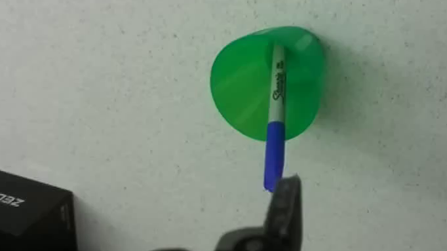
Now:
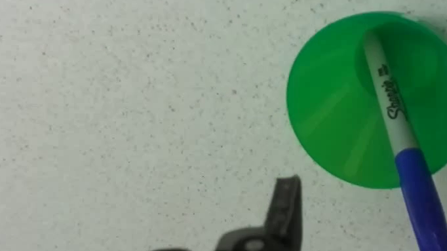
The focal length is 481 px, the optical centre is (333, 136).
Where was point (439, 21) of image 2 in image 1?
[328, 41]
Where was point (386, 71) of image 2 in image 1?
[282, 65]
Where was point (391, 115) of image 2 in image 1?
[274, 96]
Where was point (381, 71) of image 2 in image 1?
[278, 65]
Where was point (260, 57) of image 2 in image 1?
[201, 19]
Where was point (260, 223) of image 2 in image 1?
[167, 132]
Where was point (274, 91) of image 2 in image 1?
[205, 45]
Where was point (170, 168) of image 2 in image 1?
[108, 72]
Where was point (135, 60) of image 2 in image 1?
out of view
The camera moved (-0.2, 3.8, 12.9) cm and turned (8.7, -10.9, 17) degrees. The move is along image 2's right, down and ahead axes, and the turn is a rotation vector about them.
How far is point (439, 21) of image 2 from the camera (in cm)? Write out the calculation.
In image 1: (328, 41)
Lens distortion: small
Corrected for the turn = (328, 41) rotated by (-8.7, 10.9, -17) degrees = (402, 106)
Shift in y = 106 - 21 = 85 px
Pixels from centre = 106 - 136 = -30 px
Depth = (focal length · move down - pixels from centre · move ahead) / shift = (481 · 3.8 - (-30) · 12.9) / 85 = (1827.8 - (-387)) / 85 = 2214.8 / 85 = 26.1 cm
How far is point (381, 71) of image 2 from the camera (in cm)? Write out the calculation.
In image 1: (278, 65)
Lens distortion: small
Corrected for the turn = (278, 65) rotated by (-8.7, 10.9, -17) degrees = (361, 143)
Shift in y = 143 - 71 = 72 px
Pixels from centre = 143 - 136 = 7 px
Depth = (focal length · move down - pixels from centre · move ahead) / shift = (481 · 3.8 - 7 · 12.9) / 72 = (1827.8 - 90.3) / 72 = 1737.5 / 72 = 24.1 cm
